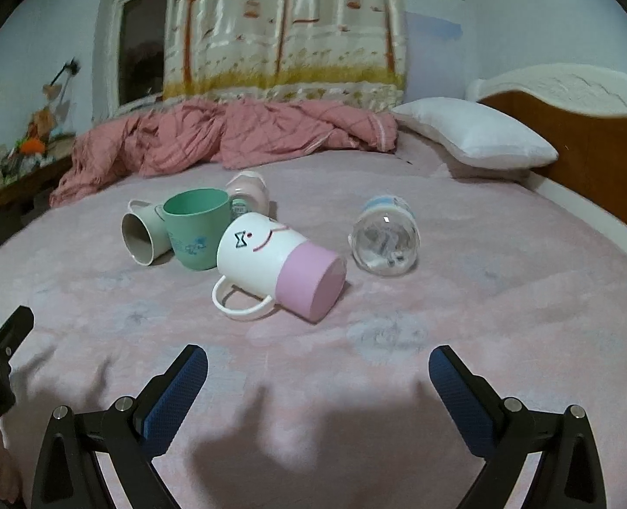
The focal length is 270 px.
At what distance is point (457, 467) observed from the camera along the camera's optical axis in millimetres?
97

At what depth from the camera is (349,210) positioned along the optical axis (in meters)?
0.47

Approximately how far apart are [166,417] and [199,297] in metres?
0.21

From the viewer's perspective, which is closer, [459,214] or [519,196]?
[459,214]

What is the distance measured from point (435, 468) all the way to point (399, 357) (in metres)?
0.09

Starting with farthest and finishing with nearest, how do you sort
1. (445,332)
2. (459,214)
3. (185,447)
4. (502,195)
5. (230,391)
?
(502,195)
(459,214)
(445,332)
(230,391)
(185,447)

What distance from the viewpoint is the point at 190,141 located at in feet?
2.78

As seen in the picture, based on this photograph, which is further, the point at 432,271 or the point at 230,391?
the point at 432,271

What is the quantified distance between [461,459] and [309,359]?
128 millimetres

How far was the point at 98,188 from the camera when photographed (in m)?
0.78

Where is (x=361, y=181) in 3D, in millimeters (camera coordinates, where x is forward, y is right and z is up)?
(621, 115, 176)

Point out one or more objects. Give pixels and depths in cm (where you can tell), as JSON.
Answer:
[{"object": "pink bedspread", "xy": [514, 306], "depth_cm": 22.1}, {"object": "clear jar", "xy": [384, 241]}]

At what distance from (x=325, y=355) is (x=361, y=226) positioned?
0.15m

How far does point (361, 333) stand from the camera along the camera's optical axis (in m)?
0.21

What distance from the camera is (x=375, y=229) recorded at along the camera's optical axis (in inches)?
11.29

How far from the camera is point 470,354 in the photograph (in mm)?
169

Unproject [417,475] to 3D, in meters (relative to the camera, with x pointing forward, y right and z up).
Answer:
(0.098, 0.055, -0.117)

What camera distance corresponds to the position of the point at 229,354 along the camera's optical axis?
19.2 cm
